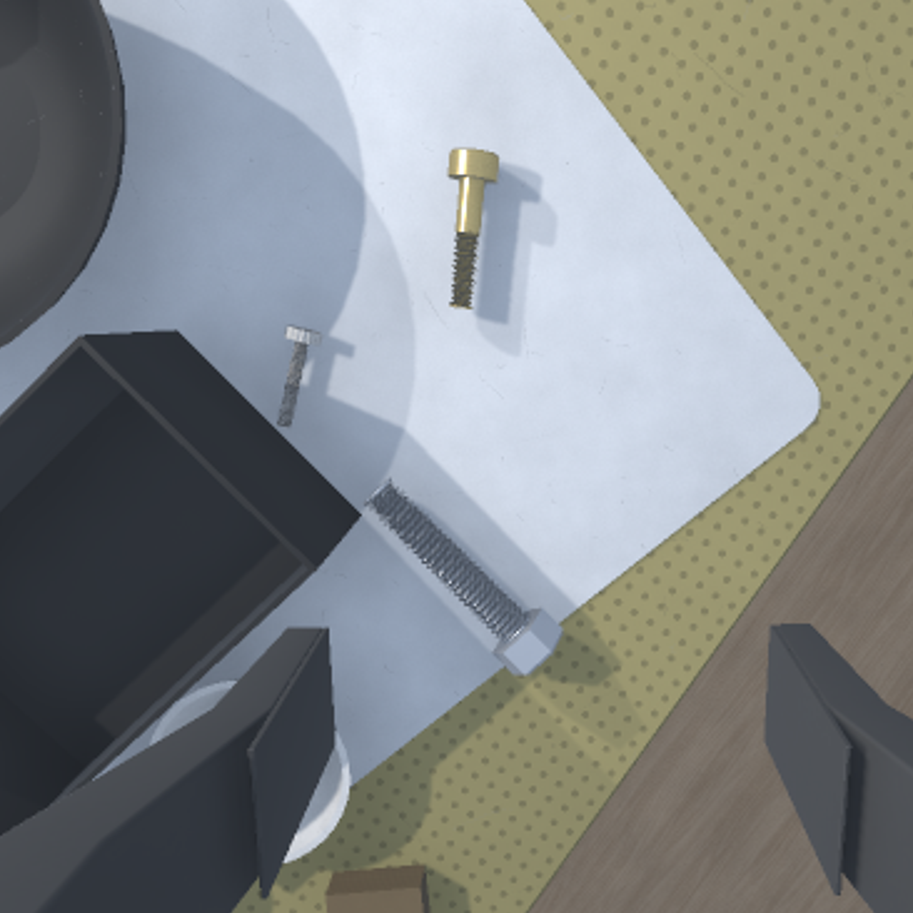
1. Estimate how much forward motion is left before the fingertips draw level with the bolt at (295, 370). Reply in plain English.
The approach depth from the fingertips to the bolt at (295, 370) is about 24.0 centimeters.
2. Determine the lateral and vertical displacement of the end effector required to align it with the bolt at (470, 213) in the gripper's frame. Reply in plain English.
To center the bolt at (470, 213) on the tool axis, the gripper moves 2.9 centimeters left and 7.8 centimeters up.
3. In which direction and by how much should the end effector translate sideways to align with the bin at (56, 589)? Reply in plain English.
The lateral shift required before the jaws line up with the bin at (56, 589) is 20.4 centimeters left.
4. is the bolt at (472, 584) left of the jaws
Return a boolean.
true
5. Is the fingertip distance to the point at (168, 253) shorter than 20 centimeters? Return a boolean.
false
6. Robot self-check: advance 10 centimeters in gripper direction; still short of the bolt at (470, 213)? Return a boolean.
true
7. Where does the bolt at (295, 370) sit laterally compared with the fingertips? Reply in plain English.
Laterally, the bolt at (295, 370) lies away from the gripper tips by 9.9 centimeters left.
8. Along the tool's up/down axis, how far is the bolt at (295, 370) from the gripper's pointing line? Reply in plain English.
The gripper-frame vertical offset from the gripper line to the bolt at (295, 370) comes out to 1.8 centimeters up.
